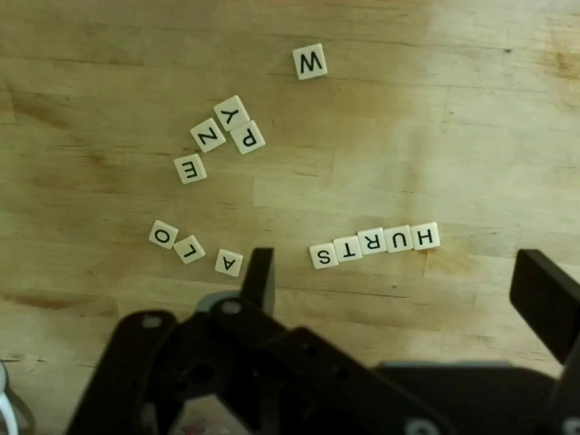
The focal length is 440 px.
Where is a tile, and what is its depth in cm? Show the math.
Pixel: (309, 55)
Opposite edges: (306, 47), (313, 77)
Apparent size = √((313 - 306)² + (77 - 47)²) = 31 px
Physical size ≈ 1.9 cm
Distance = focal length × physical size / apparent size = 440 × 1.9 / 31 = 27.0 cm
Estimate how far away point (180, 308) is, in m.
0.367
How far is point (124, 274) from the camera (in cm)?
35.9
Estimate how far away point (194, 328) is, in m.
0.114
